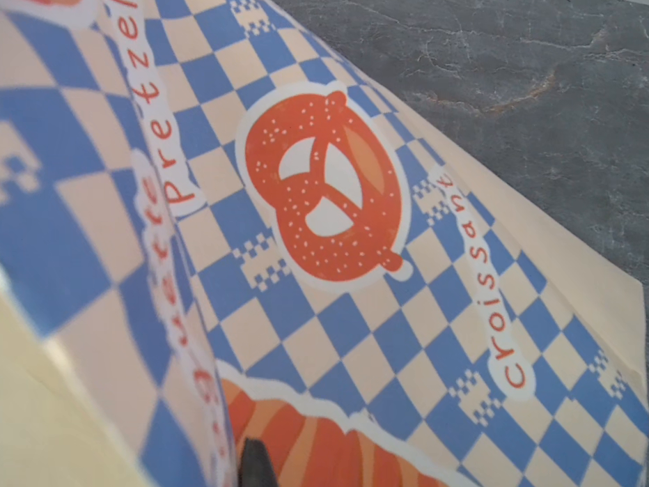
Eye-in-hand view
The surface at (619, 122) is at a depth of 16.8 inches.
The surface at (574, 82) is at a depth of 17.1 inches.
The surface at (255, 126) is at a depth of 6.4 inches.
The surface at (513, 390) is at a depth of 7.2 inches.
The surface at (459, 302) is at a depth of 7.3 inches.
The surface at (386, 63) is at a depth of 16.4 inches.
